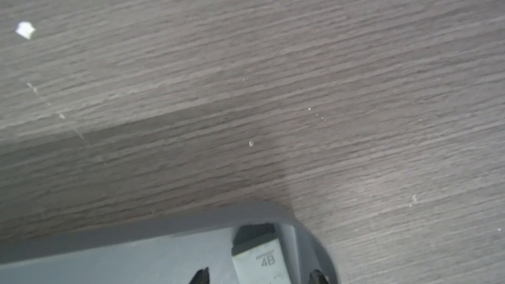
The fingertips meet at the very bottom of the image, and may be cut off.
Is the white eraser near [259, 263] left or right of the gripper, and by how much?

Left: 0.3 centimetres.

